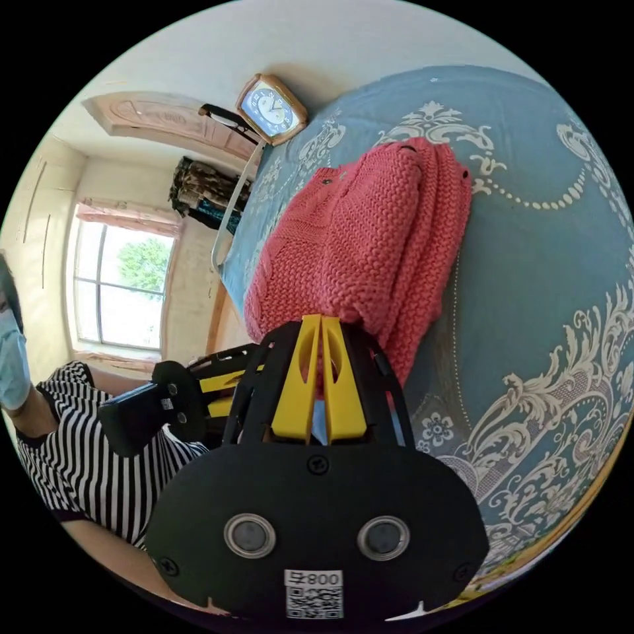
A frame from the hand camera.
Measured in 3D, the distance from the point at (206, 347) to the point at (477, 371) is 4.00 m.
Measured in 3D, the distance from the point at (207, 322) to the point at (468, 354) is 3.71 m.
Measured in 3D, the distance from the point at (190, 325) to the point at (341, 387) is 3.74 m.
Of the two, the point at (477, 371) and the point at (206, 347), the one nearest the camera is the point at (477, 371).
